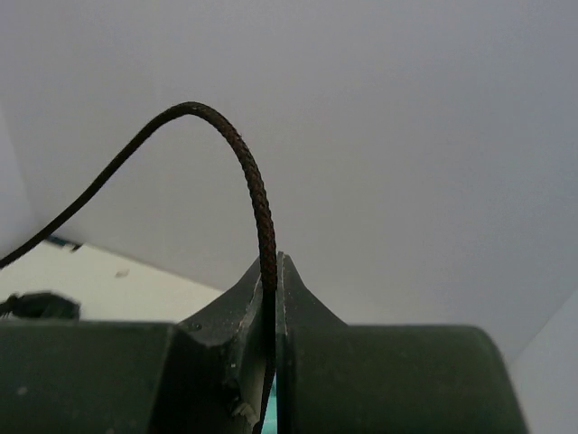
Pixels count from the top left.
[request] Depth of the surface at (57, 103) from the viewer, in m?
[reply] 0.729 m
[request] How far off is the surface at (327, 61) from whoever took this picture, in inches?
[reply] 21.4 in
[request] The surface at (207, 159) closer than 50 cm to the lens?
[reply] no
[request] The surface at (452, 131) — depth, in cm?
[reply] 54.3 cm
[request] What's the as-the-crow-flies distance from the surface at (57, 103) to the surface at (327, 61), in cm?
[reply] 57.3 cm
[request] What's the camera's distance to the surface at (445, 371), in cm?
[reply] 3.2 cm
